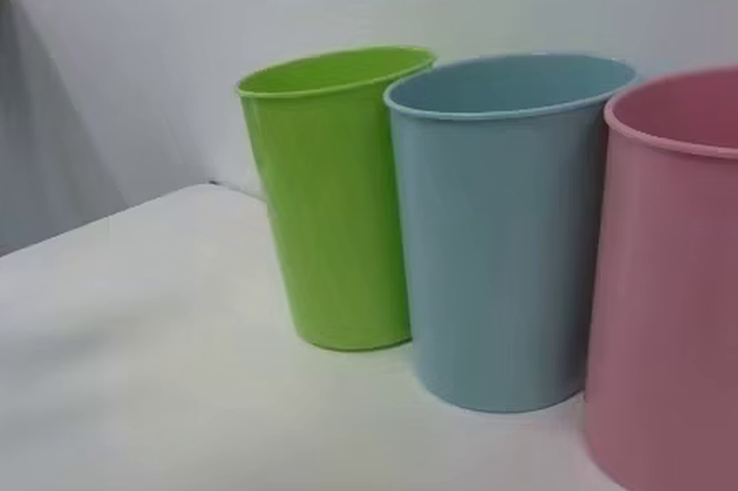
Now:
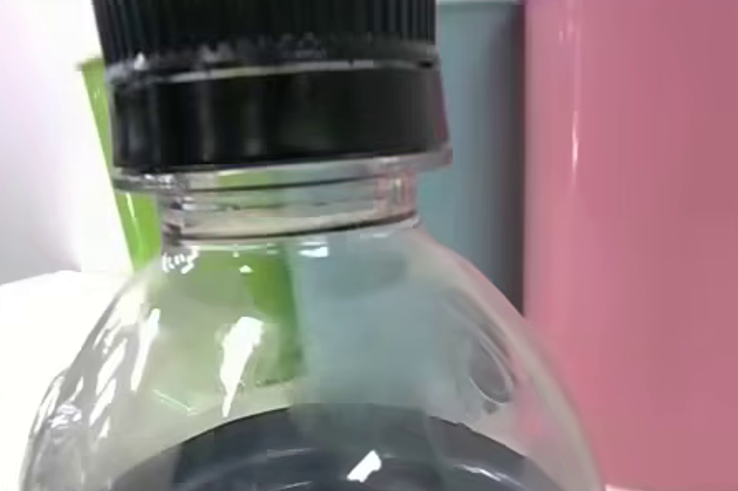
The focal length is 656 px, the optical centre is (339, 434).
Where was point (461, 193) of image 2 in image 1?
[552, 239]
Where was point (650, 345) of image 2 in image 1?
[679, 401]
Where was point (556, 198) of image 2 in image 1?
[620, 277]
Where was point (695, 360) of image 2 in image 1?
[713, 417]
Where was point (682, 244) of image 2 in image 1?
[710, 337]
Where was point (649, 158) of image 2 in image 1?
[690, 273]
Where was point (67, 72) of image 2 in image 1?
out of view
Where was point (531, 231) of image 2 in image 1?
[601, 289]
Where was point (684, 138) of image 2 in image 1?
[718, 265]
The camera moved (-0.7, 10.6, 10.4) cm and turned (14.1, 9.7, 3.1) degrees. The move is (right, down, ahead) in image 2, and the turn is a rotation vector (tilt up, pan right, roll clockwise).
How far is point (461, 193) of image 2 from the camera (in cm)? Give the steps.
In image 1: (552, 239)
Lens distortion: small
Without the rotation = (552, 239) rotated by (-14.1, -9.7, -3.1) degrees = (422, 403)
Disparity in y = 403 - 193 = 210 px
Pixels from centre = 403 - 434 = -31 px
Depth = (focal length · move down - pixels from centre · move ahead) / disparity = (656 · 10.6 - (-31) · 10.4) / 210 = (6953.6 - (-322.4)) / 210 = 7276 / 210 = 34.6 cm
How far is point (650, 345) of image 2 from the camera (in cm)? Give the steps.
In image 1: (679, 401)
Lens distortion: small
Without the rotation = (679, 401) rotated by (-14.1, -9.7, -3.1) degrees = (554, 546)
Disparity in y = 546 - 345 = 201 px
Pixels from centre = 546 - 434 = 112 px
Depth = (focal length · move down - pixels from centre · move ahead) / disparity = (656 · 10.6 - 112 · 10.4) / 201 = (6953.6 - 1164.8) / 201 = 5788.8 / 201 = 28.8 cm
